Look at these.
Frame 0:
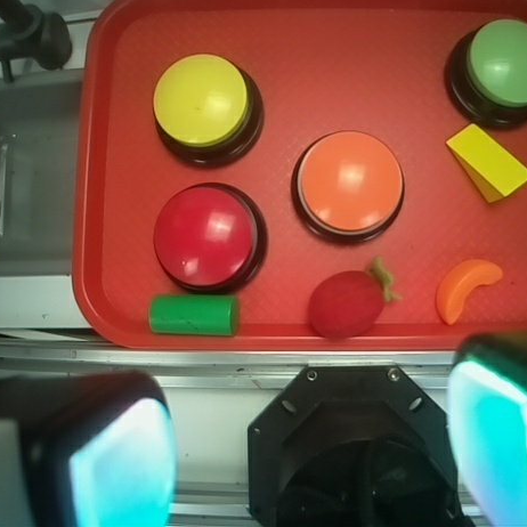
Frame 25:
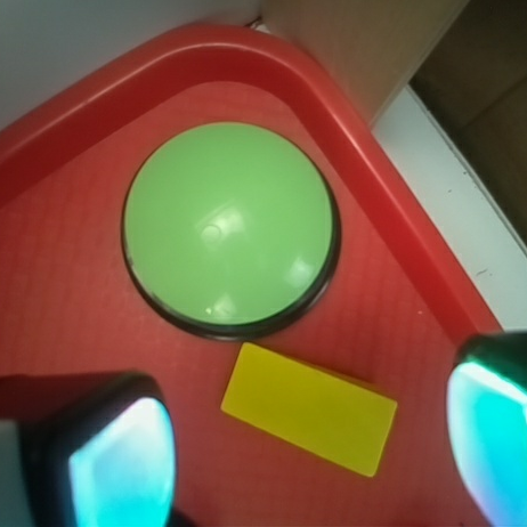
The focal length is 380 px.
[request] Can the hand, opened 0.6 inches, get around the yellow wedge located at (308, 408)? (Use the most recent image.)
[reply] No
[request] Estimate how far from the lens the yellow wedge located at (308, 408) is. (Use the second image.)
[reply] Around 5.5 inches
